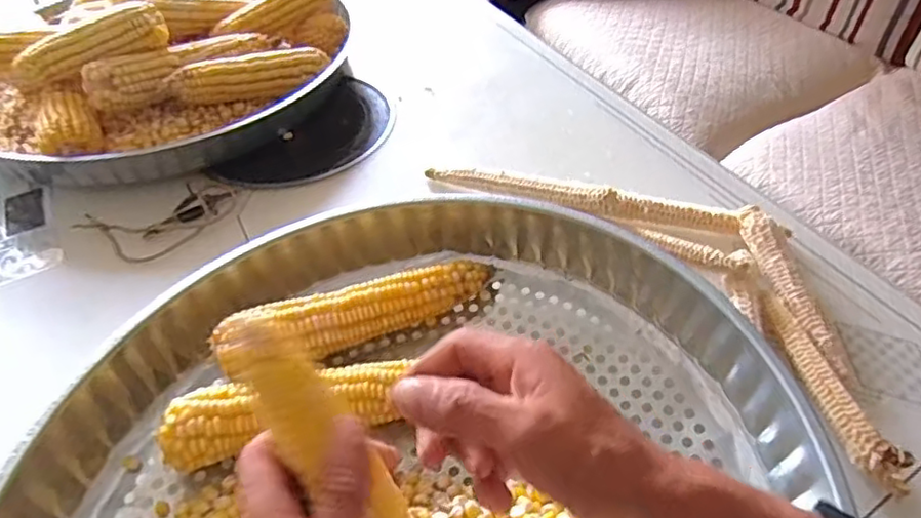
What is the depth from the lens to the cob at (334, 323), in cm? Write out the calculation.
Opposite edges: (212, 351), (485, 285)
True span parallel to the image plane ~ 22.7 cm
Span in pixels = sqrt((485 - 212)**2 + (351 - 285)**2) = 281 px
Focal length ~ 640 px
Distance = focal length * true span / span in pixels = 640 * 22.7 / 281 = 51.7 cm
